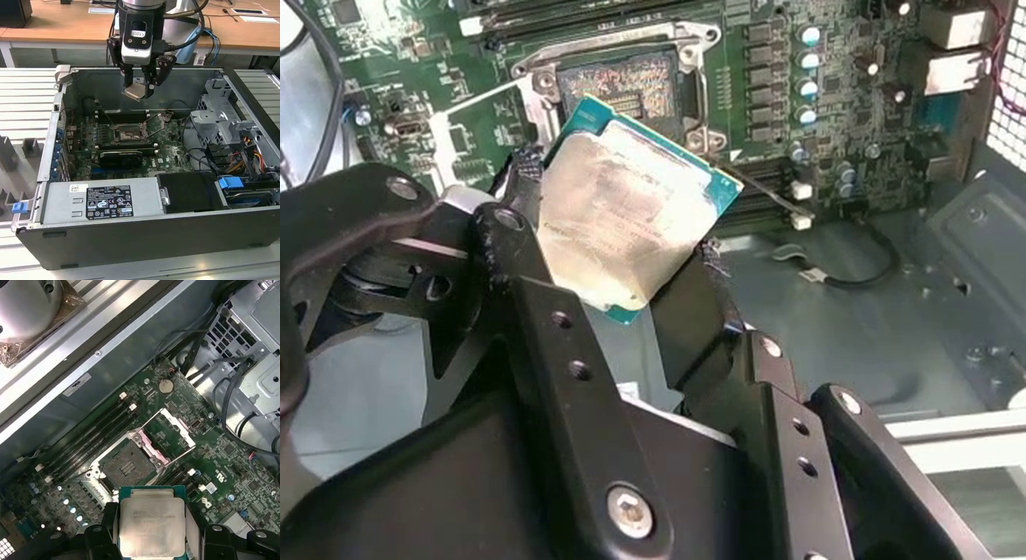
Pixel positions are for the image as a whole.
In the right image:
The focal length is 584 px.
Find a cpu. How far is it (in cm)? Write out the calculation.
Location: (620, 223)
Edge pixels: (544, 171), (689, 257)
Apparent span = √((689 - 544)² + (257 - 171)²) = 169 px
True span ≈ 4.3 cm
Depth = focal length × true span / apparent span = 584 × 4.3 / 169 = 14.9 cm
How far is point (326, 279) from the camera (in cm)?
8.6
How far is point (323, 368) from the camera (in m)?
0.327
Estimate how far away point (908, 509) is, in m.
0.091
